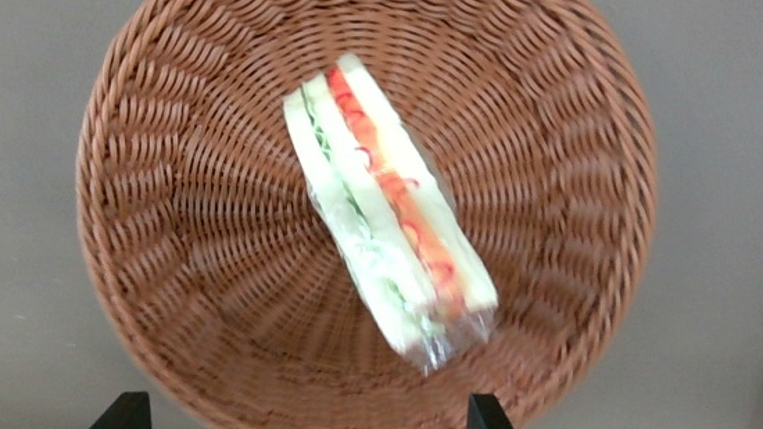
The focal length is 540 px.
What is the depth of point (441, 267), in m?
0.21
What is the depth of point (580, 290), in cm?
29.4
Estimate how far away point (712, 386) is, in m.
0.35
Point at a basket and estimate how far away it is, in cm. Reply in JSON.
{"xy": [185, 292], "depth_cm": 31.9}
